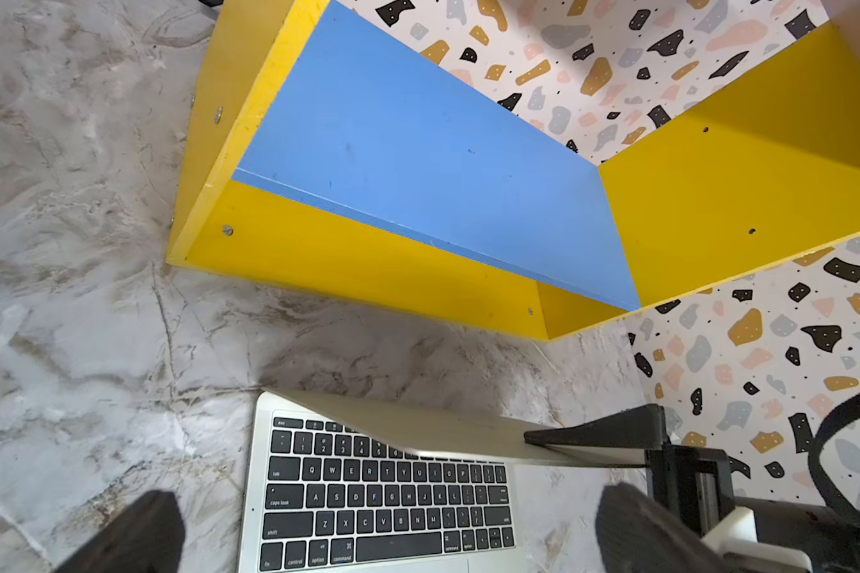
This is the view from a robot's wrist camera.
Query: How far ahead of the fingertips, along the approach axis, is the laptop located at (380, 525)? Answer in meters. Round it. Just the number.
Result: 0.17
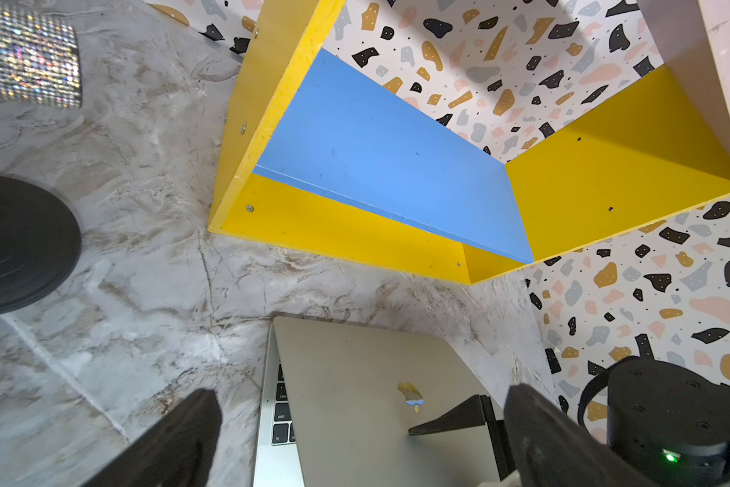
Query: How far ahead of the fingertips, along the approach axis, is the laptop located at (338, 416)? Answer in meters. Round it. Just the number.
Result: 0.11
